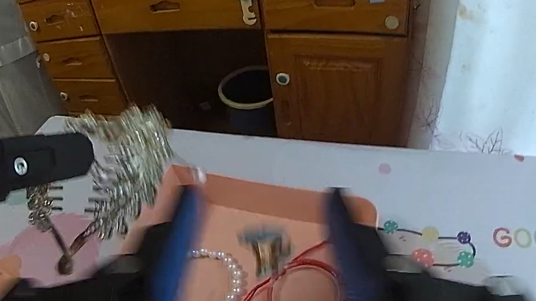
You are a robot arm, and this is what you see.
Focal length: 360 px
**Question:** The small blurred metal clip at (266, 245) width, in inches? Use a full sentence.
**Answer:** In reality, the small blurred metal clip at (266, 245) is 1.3 in wide.

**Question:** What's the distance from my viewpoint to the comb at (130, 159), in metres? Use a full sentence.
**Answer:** In this image, the depth of the comb at (130, 159) is roughly 0.128 m.

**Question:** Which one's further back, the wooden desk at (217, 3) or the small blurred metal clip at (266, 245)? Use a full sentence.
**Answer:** In this photo, of the wooden desk at (217, 3) and the small blurred metal clip at (266, 245), the more distant one is the wooden desk.

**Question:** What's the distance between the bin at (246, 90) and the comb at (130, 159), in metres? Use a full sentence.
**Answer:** Taking depth into account, the bin at (246, 90) and the comb at (130, 159) are 1.155 m apart.

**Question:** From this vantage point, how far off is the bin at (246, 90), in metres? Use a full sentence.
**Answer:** The z-distance from the camera to the bin at (246, 90) is 1.279 m.

